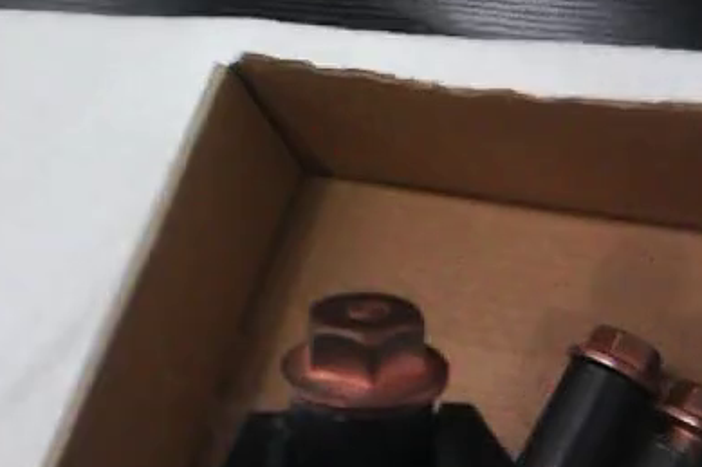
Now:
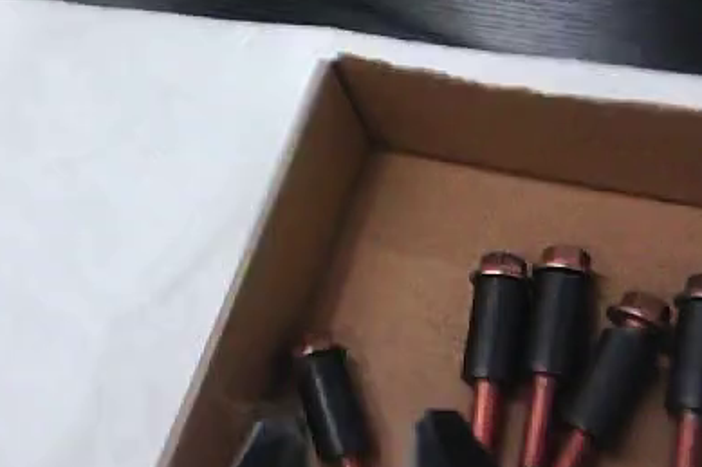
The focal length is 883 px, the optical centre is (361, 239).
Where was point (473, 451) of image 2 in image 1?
on the gripper
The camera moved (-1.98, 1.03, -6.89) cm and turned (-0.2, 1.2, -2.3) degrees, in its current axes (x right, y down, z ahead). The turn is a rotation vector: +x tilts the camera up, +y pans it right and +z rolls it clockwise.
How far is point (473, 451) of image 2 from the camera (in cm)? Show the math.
Match in image 1: it moves with the camera, so can't triangulate
Estimated depth ~ 11.2 cm
